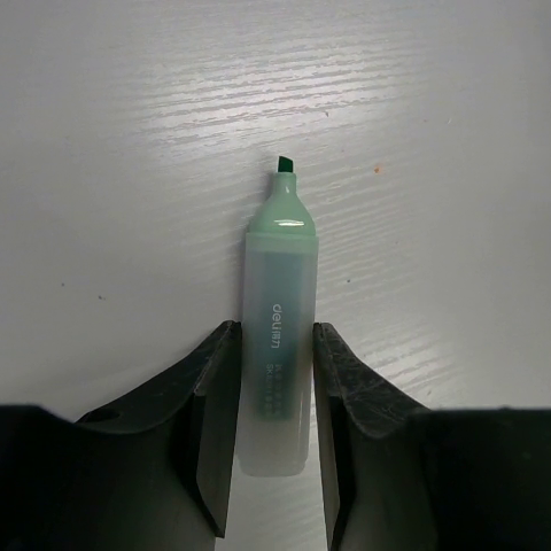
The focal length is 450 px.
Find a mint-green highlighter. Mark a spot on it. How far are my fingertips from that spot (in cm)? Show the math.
Where the fingertips would meet: at (277, 331), depth ≈ 14.9 cm
Mint-green highlighter: at (280, 270), depth ≈ 14.0 cm
Forward = object depth - fingertip depth = 14.0 - 14.9 = -0.9 cm
Right of the fingertips ≈ 0.1 cm
Down from the fingertips ≈ -2.0 cm
Total distance = √(forward² + right² + down²) = √((-0.9)² + 0.1² + (-2.0)²) = 2.2 cm
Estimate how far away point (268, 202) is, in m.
0.144
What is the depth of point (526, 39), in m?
0.180
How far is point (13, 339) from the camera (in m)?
0.132
